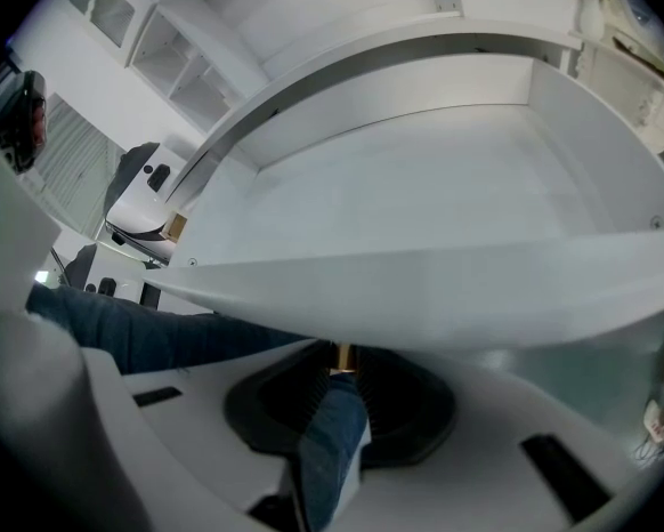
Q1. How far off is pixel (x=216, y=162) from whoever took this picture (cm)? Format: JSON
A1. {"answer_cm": 29}

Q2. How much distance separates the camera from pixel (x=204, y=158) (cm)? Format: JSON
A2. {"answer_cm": 27}

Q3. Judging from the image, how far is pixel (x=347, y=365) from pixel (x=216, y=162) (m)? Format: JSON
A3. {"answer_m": 0.42}

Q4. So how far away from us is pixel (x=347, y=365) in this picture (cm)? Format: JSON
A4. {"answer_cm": 10}

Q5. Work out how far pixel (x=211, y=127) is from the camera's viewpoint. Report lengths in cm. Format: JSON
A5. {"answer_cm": 54}

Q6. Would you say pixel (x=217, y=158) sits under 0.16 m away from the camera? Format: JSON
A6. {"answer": false}

